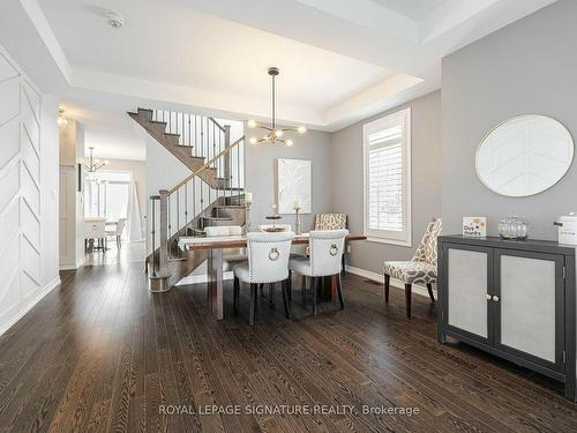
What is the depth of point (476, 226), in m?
2.439
